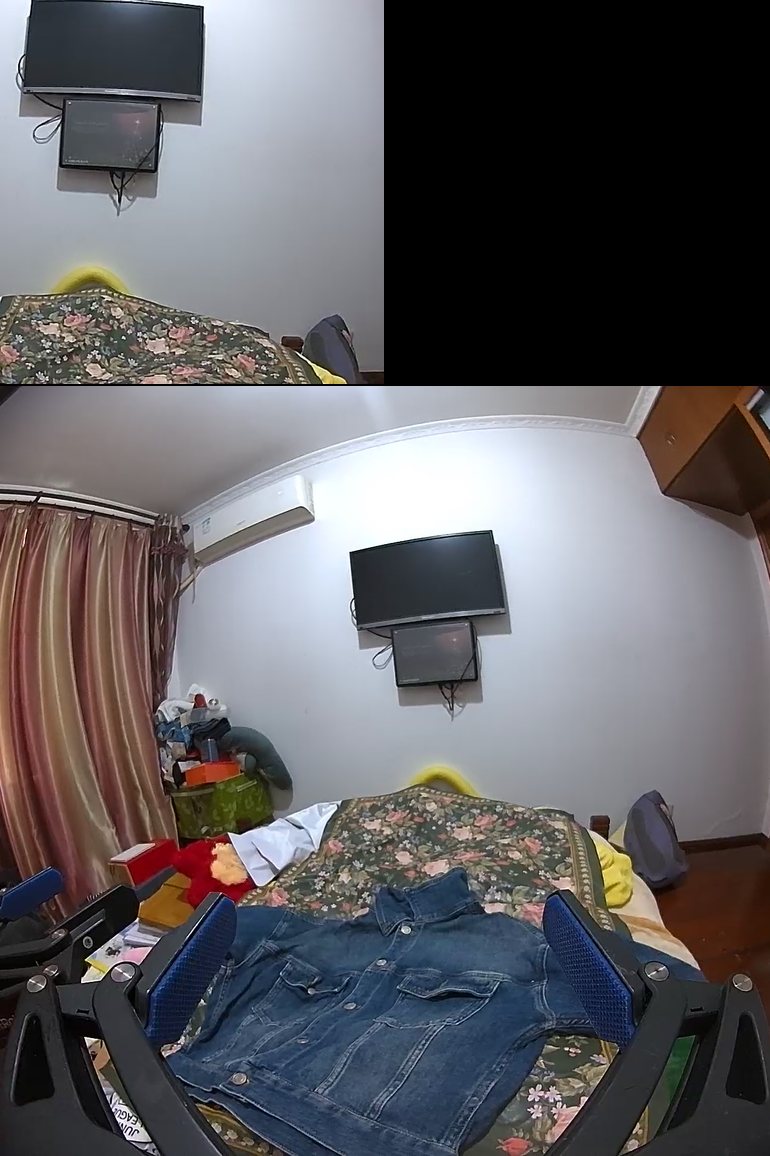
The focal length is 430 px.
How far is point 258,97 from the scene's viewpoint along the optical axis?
74.68 inches

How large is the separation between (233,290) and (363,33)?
1472mm

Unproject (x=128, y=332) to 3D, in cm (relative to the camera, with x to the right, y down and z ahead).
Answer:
(-14.9, 33.6, 98.1)

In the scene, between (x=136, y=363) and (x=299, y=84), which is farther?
(x=299, y=84)

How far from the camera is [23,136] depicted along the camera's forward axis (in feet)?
5.689

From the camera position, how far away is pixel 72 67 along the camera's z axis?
5.581 ft

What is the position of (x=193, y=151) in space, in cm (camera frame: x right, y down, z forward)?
(0.9, -17.5, 185.4)

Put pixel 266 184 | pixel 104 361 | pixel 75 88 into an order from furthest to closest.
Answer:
pixel 266 184 > pixel 75 88 > pixel 104 361

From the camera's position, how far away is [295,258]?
1945 millimetres

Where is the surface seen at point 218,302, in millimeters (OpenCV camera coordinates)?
(125, 490, 1893)

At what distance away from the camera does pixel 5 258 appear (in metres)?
1.730

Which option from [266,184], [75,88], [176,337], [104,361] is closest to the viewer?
[104,361]

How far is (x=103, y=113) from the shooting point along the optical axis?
5.628 ft

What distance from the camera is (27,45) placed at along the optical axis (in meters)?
1.669

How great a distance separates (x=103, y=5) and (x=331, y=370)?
1853mm

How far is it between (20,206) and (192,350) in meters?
1.123

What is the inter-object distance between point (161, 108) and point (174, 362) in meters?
1.233

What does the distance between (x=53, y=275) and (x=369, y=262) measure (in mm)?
1523

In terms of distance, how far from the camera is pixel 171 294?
73.15 inches

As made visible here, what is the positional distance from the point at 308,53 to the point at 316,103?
0.807 ft

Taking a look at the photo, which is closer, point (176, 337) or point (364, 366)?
point (176, 337)

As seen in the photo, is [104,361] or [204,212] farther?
[204,212]

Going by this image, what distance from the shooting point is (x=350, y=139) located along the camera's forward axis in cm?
197.9
